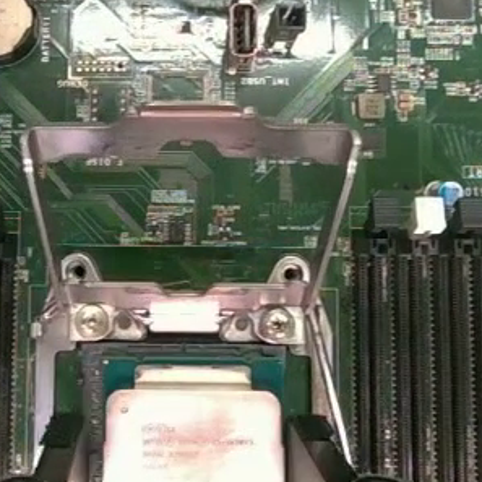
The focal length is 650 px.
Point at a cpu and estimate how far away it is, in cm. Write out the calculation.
Location: (187, 476)
Edges: (103, 469), (284, 469)
Size in pixels = 284 - 103 = 181 px
Physical size ≈ 4.3 cm
Distance from the camera = focal length × physical size / size in pixels = 650 × 4.3 / 181 = 15.4 cm
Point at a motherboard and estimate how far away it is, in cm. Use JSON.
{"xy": [447, 85], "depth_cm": 17.1}
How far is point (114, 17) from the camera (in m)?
0.175
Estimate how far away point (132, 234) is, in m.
0.169
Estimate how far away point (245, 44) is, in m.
0.162
